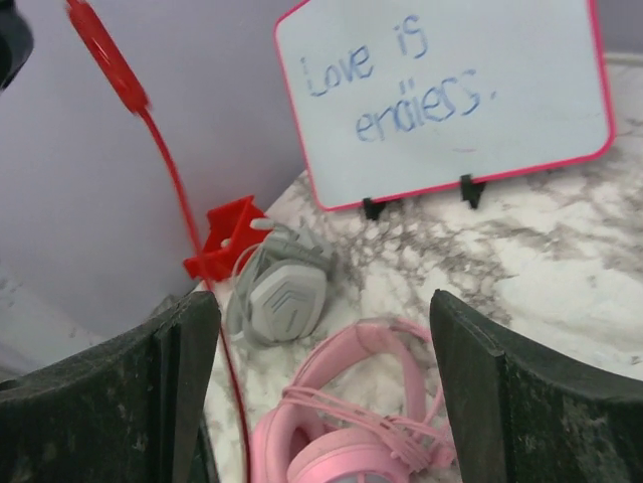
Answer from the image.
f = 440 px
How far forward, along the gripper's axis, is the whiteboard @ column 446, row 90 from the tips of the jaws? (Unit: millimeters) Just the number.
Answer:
384
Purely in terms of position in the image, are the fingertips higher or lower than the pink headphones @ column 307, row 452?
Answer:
higher
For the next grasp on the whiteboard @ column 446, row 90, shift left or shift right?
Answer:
right
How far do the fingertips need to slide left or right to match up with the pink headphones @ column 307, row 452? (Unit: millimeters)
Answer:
left: 19
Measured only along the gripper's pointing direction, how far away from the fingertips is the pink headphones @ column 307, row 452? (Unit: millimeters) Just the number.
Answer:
17
